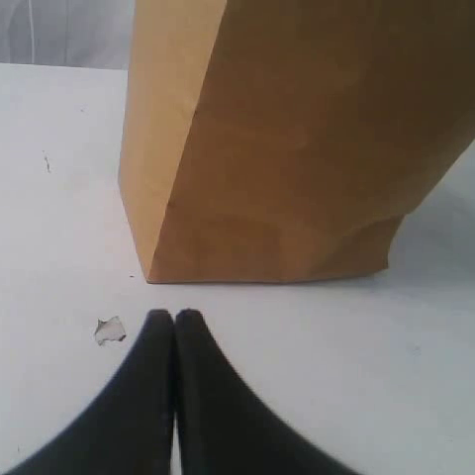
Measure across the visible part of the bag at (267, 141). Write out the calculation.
Physical size ~ 23.5 cm
Opposite edges: (123, 141), (473, 141)
Size in pixels = 473 - 123 = 350 px
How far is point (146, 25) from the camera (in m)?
0.310
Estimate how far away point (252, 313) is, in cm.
34.9
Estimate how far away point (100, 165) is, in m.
0.481
